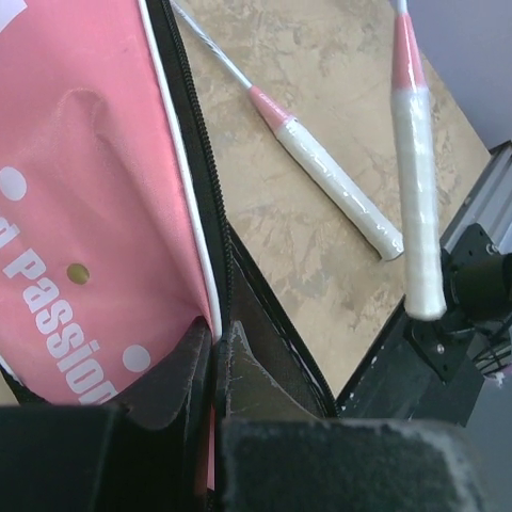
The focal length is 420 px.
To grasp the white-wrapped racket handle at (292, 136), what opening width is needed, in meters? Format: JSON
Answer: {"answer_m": 0.025}
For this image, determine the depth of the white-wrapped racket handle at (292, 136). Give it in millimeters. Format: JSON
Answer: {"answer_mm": 369}
